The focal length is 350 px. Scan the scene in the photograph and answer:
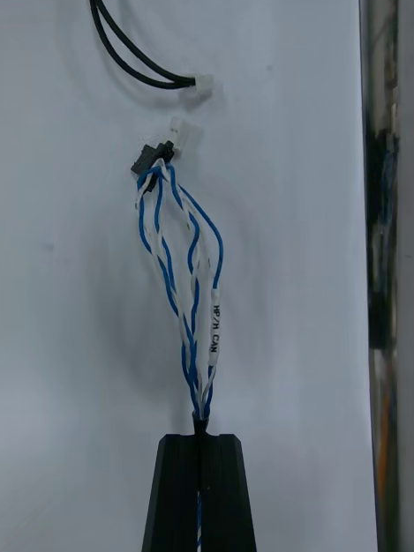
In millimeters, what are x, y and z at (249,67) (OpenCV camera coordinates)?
(12, -59, 98)

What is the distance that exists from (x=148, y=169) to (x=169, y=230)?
0.019 meters

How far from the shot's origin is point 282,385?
0.122 metres

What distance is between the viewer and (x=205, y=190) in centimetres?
10.5

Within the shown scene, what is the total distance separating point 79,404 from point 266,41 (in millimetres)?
128

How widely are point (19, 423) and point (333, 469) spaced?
11.6 cm

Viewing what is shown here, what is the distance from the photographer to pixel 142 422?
122mm

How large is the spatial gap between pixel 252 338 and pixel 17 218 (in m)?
0.083

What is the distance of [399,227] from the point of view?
104 mm

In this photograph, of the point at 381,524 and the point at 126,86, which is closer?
the point at 126,86

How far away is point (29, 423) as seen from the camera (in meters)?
0.120

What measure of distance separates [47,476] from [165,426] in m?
0.049

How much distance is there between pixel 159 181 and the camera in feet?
0.336

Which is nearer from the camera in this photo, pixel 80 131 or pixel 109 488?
pixel 80 131

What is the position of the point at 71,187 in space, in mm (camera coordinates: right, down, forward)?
(-40, -26, 103)

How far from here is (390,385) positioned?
118mm

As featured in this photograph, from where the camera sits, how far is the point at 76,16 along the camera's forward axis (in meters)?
0.092

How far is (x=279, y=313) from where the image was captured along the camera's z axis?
0.115 meters

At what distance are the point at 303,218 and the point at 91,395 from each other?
0.092 metres

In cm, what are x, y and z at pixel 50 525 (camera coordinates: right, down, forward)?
(-6.0, 9.6, 13.2)

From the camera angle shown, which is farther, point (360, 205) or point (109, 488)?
point (109, 488)
